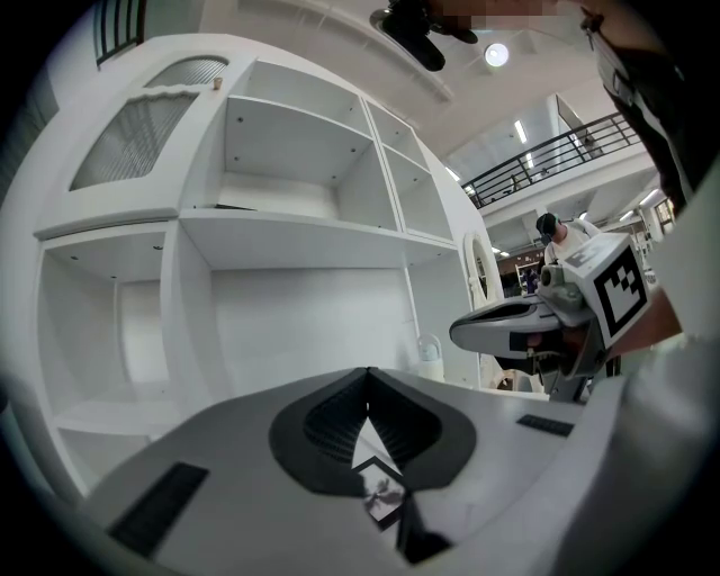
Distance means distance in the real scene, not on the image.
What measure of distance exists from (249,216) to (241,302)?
275 mm

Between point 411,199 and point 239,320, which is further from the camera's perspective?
point 411,199

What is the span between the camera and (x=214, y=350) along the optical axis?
0.921ft

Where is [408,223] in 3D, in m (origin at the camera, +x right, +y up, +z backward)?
(0.196, 0.269, -0.676)

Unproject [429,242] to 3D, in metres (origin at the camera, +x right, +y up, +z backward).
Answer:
(0.180, 0.121, -0.432)

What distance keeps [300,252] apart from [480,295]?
1.27 metres

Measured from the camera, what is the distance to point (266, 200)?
1.438 ft

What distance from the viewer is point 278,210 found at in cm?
45.7

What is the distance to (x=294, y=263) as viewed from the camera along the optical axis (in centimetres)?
42.1

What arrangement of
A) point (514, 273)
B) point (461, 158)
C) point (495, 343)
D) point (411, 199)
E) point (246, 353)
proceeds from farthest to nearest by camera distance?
1. point (514, 273)
2. point (461, 158)
3. point (411, 199)
4. point (246, 353)
5. point (495, 343)

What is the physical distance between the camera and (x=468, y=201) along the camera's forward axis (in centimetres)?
168.4

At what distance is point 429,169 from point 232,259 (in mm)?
725

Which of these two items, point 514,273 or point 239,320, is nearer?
point 239,320

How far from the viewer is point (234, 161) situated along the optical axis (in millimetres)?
351

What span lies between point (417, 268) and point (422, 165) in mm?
429

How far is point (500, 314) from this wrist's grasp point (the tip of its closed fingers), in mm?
153

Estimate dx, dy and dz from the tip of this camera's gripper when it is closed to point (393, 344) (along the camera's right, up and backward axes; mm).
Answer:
(112, -170, -524)

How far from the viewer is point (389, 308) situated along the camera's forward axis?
65.8cm

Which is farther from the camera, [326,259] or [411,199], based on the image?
[411,199]

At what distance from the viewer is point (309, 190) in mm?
527

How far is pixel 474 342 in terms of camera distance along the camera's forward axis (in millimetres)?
144

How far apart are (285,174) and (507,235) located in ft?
18.89

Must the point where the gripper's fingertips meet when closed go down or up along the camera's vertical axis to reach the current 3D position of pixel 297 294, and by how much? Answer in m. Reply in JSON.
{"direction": "up", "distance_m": 0.033}

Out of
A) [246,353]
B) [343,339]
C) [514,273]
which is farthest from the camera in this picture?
[514,273]

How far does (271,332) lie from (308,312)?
0.386 ft

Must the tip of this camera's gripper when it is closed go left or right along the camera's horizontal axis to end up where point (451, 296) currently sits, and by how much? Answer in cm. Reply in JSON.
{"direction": "right", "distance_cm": 31.4}

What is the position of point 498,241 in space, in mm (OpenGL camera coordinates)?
(4231, 1427, -4347)
